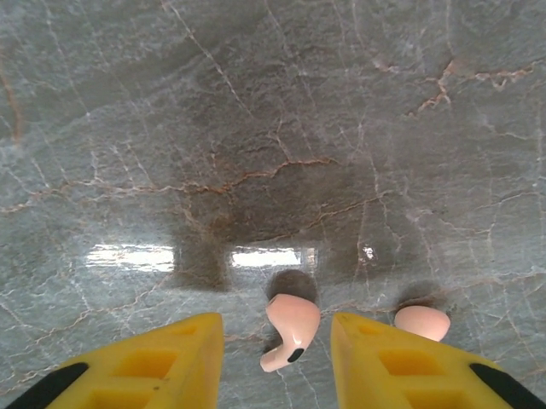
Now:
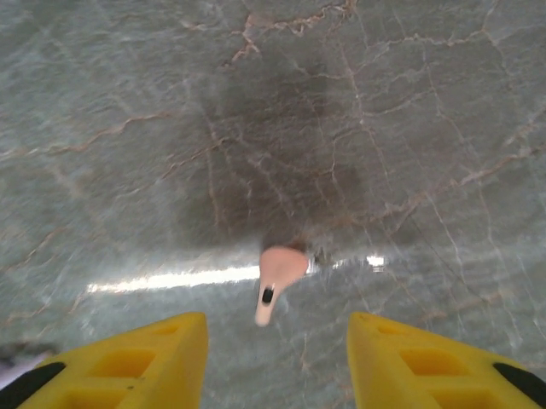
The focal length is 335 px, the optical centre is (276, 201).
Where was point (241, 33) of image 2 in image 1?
[437, 81]
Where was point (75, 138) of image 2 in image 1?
[218, 178]
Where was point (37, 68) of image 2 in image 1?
[189, 97]
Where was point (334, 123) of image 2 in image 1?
[507, 184]
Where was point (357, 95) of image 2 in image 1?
[539, 158]
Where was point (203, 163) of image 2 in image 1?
[357, 214]
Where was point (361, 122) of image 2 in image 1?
[534, 185]
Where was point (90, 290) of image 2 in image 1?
hidden
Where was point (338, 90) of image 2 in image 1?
[521, 151]
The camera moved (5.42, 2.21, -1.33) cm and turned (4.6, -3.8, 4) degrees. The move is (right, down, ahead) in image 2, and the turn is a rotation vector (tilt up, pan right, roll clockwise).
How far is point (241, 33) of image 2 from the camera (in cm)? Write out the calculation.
Same point in image 1: (437, 81)
Lens distortion: small
With the camera's turn undone = (437, 81) rotated by (-4.6, 3.8, -4) degrees = (452, 95)
Disparity in x = 452 − 241 = 211 px
Pixels from centre = 452 − 276 = 176 px
Depth = (focal length × move right − pixels from centre × move ahead) ÷ disparity = (335 × 5.42 − 176 × (-1.33)) ÷ 211 = (1815.7 − (-234.08)) ÷ 211 = 2049.78 ÷ 211 = 9.7 cm
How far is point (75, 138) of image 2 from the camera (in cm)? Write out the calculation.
Same point in image 1: (218, 178)
Lens distortion: small
With the camera's turn undone = (218, 178) rotated by (-4.6, 3.8, -4) degrees = (240, 208)
Disparity in x = 240 − 75 = 165 px
Pixels from centre = 240 − 276 = -36 px
Depth = (focal length × move right − pixels from centre × move ahead) ÷ disparity = (335 × 5.42 − (-36) × (-1.33)) ÷ 165 = (1815.7 − 47.88) ÷ 165 = 1767.82 ÷ 165 = 10.7 cm
